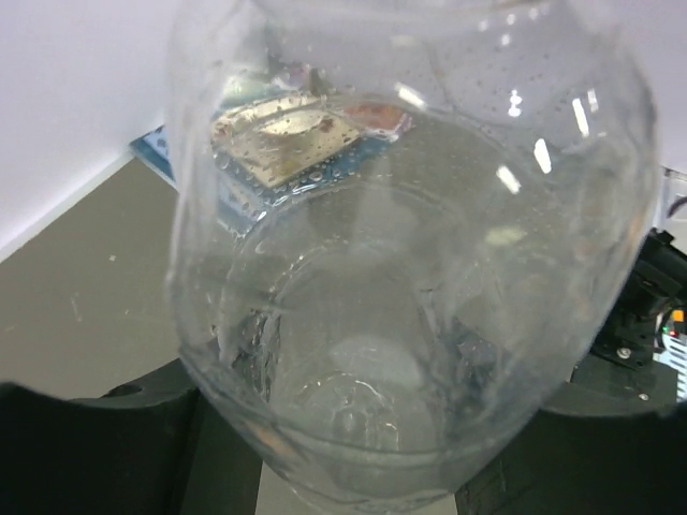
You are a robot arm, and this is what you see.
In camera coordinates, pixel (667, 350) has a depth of 51 centimetres.
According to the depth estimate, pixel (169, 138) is 67 centimetres from the camera.
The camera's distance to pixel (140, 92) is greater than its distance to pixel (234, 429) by 58 centimetres.
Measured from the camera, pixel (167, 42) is 68 centimetres away.
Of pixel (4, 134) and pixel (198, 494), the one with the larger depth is pixel (4, 134).
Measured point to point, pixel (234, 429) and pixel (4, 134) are 62 centimetres apart.
